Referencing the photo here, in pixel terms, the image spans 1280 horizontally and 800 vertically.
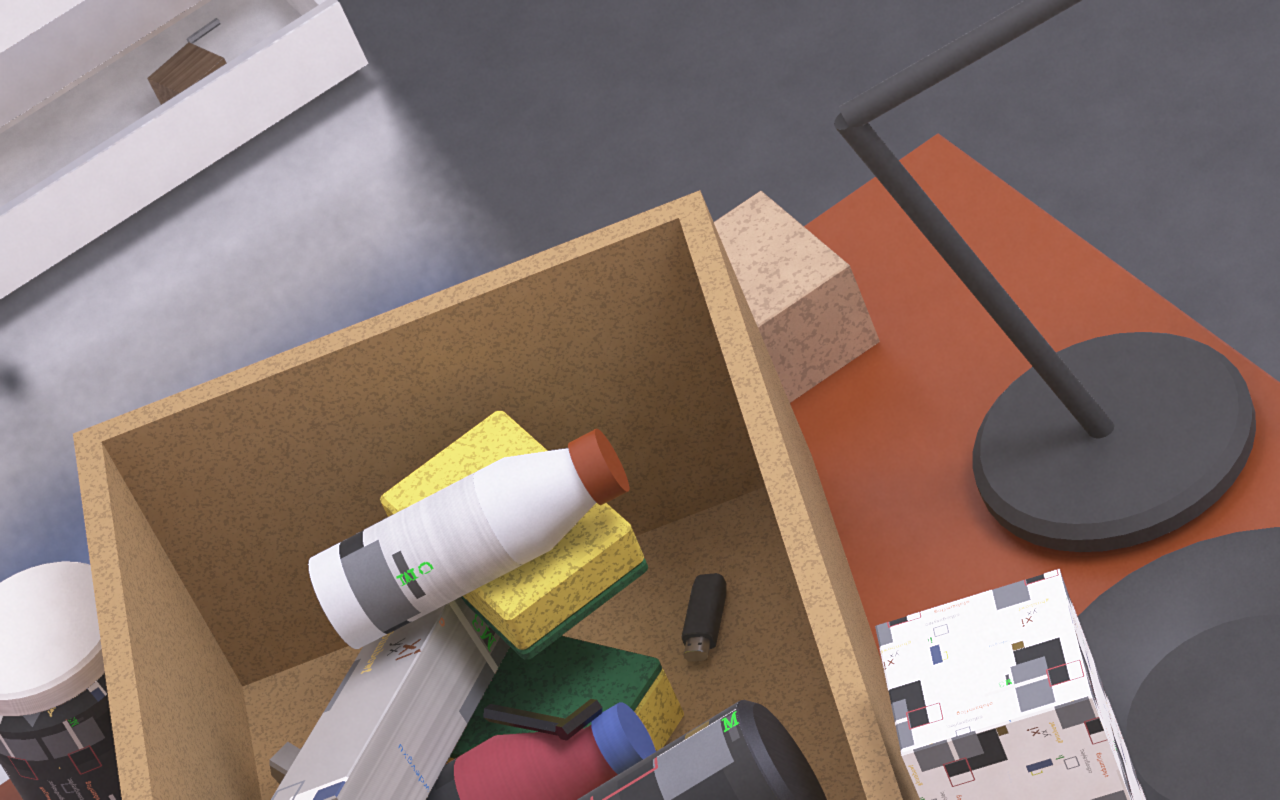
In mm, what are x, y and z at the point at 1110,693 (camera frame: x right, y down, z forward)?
(200, 125, 1835)

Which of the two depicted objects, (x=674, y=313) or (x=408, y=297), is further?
(x=408, y=297)

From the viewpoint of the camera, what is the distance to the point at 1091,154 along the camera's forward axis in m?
3.240

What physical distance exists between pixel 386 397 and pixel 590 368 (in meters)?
0.093

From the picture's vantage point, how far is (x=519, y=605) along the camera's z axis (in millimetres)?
1833

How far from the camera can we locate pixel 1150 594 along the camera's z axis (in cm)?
186.2

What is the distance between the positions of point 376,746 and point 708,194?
1.605 m

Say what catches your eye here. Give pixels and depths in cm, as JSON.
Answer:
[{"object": "bottle", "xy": [462, 537], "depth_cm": 182.0}]

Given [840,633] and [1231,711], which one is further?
[1231,711]

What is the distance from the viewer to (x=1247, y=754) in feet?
5.878

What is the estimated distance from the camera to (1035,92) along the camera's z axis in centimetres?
331.3

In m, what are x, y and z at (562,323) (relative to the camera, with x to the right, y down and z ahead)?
(-0.034, -0.034, 1.918)

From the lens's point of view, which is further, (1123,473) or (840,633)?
(1123,473)

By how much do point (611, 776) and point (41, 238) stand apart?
1804mm

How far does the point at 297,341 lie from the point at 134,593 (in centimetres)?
153.6

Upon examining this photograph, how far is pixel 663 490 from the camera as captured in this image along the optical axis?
1992 millimetres

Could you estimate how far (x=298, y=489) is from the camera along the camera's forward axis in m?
1.950

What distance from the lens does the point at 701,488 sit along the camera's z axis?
1.995m
